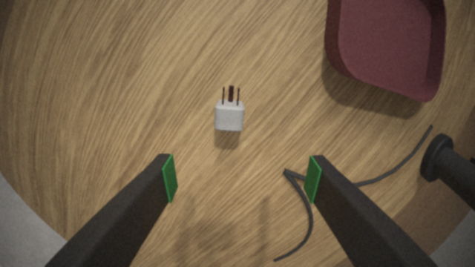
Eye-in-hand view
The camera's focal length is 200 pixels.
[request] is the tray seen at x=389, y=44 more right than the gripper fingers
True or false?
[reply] true
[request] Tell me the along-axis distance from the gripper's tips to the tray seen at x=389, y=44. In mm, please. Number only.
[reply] 93
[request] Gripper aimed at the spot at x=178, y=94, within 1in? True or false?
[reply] false
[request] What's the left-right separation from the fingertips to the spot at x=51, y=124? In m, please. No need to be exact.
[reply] 0.27 to the left
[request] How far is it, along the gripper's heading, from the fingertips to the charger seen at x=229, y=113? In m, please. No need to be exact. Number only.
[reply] 0.06
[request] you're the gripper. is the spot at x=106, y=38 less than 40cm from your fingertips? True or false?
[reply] true
